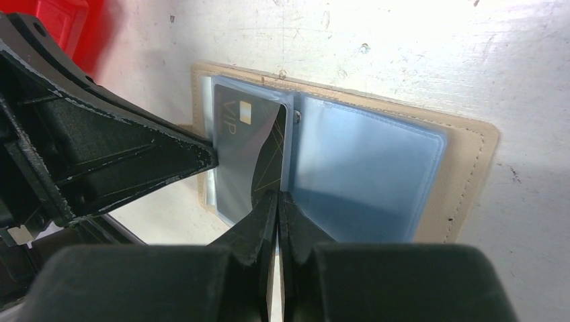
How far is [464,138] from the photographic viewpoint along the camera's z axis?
103mm

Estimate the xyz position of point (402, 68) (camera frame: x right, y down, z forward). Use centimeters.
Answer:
(4.5, -3.4, 10.9)

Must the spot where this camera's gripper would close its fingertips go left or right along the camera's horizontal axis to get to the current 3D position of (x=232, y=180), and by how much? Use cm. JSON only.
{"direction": "left", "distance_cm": 2.7}

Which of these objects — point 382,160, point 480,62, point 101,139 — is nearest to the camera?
point 480,62

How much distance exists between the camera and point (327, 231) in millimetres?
147

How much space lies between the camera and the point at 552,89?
0.279 ft

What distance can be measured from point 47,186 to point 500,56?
0.632 feet

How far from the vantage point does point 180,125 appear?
209 mm

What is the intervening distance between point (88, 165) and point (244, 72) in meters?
0.10

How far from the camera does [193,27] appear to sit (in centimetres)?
17.5

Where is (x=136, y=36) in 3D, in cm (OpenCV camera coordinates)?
(-11.0, -9.3, 21.7)

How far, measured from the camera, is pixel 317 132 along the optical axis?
0.445 feet

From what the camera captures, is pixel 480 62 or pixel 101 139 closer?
pixel 480 62

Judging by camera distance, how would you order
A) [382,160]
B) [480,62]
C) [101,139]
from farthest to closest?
[101,139] → [382,160] → [480,62]

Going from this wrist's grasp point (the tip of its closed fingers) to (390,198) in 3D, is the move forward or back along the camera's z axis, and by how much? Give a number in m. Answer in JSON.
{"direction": "back", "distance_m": 0.029}

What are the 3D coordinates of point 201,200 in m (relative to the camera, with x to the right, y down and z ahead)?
(-0.062, 0.031, 0.222)

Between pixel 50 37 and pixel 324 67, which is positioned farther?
pixel 50 37

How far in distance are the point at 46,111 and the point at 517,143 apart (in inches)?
7.66

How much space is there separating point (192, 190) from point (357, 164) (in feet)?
0.48

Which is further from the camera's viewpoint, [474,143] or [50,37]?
[50,37]

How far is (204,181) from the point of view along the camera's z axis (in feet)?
0.68

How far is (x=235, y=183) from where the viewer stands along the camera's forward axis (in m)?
0.18

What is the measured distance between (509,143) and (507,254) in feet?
0.14

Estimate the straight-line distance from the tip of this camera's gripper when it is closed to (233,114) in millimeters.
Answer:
51

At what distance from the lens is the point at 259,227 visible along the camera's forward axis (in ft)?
0.31

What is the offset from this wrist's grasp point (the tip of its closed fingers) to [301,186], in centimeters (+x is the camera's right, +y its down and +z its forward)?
(1.3, -0.5, 0.1)
